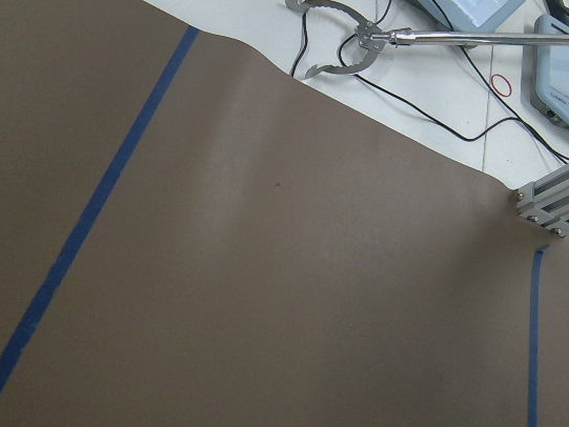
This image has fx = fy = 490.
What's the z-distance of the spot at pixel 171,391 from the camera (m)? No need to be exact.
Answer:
0.32m.
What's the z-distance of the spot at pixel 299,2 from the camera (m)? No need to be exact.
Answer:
0.65m.
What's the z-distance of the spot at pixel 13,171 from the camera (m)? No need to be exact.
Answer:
0.34m.
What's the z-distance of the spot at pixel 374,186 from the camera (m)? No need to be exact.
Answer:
0.45m.
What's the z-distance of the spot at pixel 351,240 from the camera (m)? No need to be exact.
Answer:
0.42m.
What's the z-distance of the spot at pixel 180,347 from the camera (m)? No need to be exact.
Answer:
0.34m.
